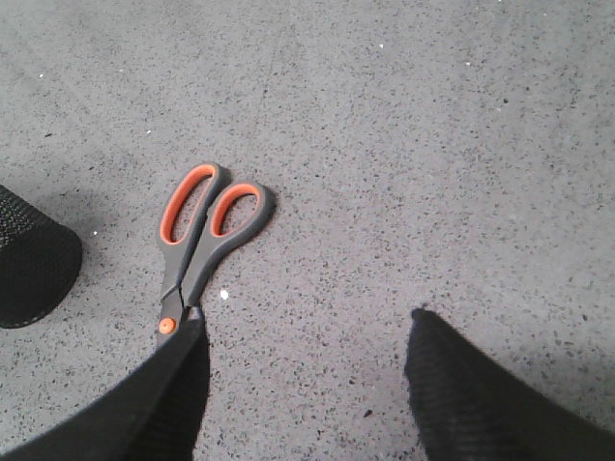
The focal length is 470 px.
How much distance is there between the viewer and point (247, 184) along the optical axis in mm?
324

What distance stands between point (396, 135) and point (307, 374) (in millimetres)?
170

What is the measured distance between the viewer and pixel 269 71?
0.39 metres

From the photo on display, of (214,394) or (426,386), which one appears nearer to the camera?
(426,386)

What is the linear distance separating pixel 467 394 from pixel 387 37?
35.0 centimetres

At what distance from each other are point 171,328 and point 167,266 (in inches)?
1.70

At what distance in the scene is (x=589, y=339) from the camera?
0.771ft

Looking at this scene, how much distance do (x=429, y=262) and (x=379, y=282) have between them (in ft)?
0.10

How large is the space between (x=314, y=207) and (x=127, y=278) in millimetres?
138

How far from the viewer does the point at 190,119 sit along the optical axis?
1.281 feet

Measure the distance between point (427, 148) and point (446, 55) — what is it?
8.6 cm

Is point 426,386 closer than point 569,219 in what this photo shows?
Yes

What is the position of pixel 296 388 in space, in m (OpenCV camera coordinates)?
(-0.006, 0.087, 0.262)

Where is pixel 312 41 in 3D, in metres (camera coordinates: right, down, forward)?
(0.004, -0.160, 0.397)

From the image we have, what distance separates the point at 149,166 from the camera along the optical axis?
37.6cm

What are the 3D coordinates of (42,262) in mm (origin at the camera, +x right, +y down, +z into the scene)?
(-184, 22, 334)

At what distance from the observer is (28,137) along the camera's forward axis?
1.425ft

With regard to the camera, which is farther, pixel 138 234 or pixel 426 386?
pixel 138 234

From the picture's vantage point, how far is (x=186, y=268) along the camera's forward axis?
310 mm

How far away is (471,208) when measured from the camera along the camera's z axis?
285mm

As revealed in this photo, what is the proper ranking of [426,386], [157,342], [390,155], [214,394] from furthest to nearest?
1. [390,155]
2. [157,342]
3. [214,394]
4. [426,386]

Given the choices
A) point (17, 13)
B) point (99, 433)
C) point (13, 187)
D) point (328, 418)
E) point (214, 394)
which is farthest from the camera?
point (17, 13)

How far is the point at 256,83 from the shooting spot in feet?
1.28
